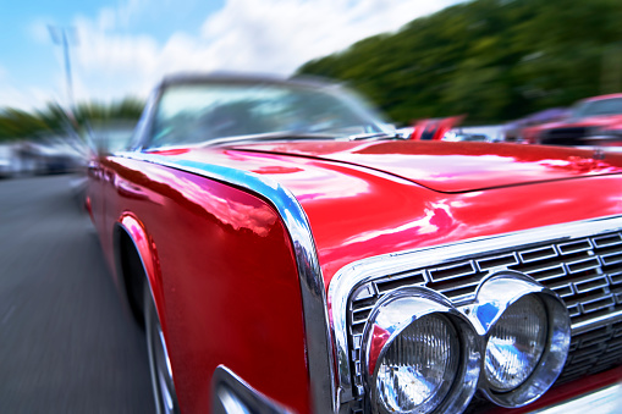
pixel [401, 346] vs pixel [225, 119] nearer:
pixel [401, 346]
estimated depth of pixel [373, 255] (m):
2.2
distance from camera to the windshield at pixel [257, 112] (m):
4.0
